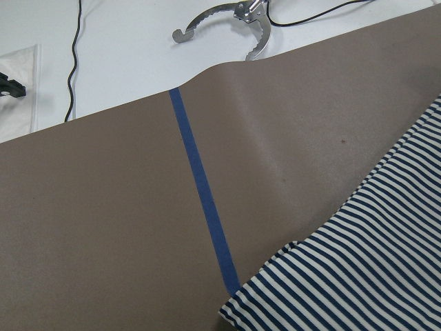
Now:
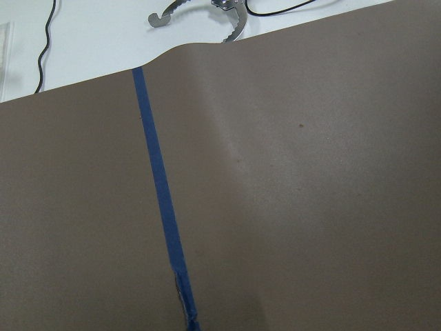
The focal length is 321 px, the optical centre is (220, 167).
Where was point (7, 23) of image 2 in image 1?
[35, 45]
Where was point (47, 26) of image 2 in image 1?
[73, 46]
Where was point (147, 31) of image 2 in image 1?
[171, 47]
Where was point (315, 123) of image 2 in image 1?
[357, 138]
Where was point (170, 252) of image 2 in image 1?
[224, 274]
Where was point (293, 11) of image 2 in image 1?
[315, 20]
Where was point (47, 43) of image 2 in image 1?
[75, 64]
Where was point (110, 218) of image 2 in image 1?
[162, 242]
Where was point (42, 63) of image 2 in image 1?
[71, 84]
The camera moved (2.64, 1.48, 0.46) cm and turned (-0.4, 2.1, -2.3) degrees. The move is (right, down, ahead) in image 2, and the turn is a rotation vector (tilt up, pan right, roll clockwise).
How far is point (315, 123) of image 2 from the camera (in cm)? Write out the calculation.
In image 1: (357, 138)
Lens distortion: small
Without the rotation = (357, 138) rotated by (0.4, -2.1, 2.3) degrees = (344, 141)
Disparity in x = 344 - 315 = 29 px
Pixels from centre = 344 - 220 = 124 px
Depth = (focal length * move right - pixels from centre * move ahead) / disparity = (321 * 2.64 - 124 * 0.46) / 29 = (847.44 - 57.04) / 29 = 790.4 / 29 = 27.3 cm
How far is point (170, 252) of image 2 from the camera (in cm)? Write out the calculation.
In image 1: (224, 274)
Lens distortion: small
Without the rotation = (224, 274) rotated by (0.4, -2.1, 2.3) degrees = (208, 271)
Disparity in x = 208 - 170 = 38 px
Pixels from centre = 208 - 220 = -12 px
Depth = (focal length * move right - pixels from centre * move ahead) / disparity = (321 * 2.64 - (-12) * 0.46) / 38 = (847.44 - (-5.52)) / 38 = 852.96 / 38 = 22.4 cm
